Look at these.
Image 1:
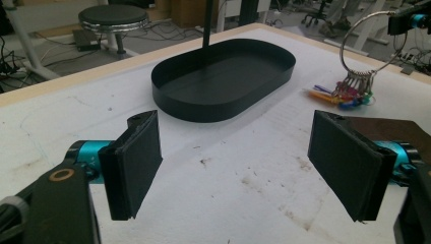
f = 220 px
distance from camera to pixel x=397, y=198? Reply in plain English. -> Looks like 22.9 cm.
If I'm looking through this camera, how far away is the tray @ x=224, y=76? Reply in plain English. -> I'd say 40.0 cm.
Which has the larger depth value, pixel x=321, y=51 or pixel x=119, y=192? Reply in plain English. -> Pixel x=321, y=51 is the farther one.
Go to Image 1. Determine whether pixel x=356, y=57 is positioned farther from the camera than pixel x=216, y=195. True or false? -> True
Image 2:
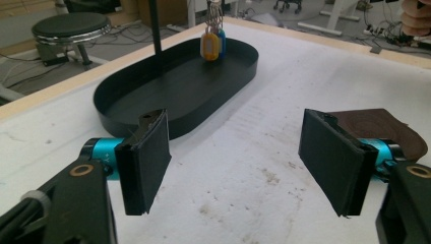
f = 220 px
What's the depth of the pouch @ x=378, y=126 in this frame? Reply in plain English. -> Somewhere near 25.0 cm.
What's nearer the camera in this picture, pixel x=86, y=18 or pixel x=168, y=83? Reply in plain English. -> That's pixel x=168, y=83.
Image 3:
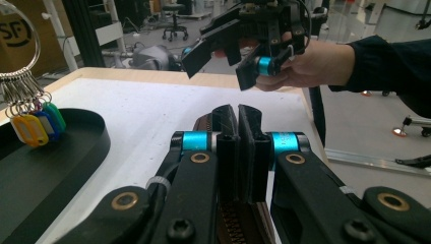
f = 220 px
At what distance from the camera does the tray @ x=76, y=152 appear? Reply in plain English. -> The depth is 29.8 cm.
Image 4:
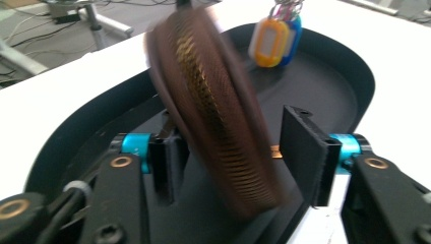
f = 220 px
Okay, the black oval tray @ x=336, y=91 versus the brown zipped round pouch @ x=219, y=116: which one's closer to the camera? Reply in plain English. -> The brown zipped round pouch, by the look of it.
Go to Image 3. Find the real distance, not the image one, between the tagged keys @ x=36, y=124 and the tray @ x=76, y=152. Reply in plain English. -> About 5.9 cm, straight-line.
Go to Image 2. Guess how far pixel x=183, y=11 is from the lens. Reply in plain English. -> 248.2 cm from the camera.
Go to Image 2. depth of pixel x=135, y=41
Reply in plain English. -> I'd estimate 214.4 cm.
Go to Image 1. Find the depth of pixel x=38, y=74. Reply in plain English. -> About 144.8 cm.
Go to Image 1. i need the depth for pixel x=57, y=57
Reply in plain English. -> Somewhere near 173.5 cm.
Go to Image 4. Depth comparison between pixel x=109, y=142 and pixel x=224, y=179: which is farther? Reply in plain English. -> Pixel x=109, y=142 is deeper.
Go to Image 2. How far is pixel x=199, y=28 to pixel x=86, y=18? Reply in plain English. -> 72.1 cm or so.
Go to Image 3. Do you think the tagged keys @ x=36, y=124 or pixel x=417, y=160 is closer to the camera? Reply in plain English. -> Going with the tagged keys @ x=36, y=124.
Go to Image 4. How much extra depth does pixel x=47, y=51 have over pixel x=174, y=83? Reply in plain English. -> Approximately 126.5 cm.
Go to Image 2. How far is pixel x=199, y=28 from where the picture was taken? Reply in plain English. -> Approximately 61.8 cm.
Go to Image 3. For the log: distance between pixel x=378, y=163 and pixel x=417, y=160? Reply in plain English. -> It's about 20.0 cm.
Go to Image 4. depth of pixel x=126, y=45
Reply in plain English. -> Roughly 27.8 cm.
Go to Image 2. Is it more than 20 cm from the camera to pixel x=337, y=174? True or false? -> False
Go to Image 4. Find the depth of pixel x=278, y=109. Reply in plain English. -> That's 20.5 cm.
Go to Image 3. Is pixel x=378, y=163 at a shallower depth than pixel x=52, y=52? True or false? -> True
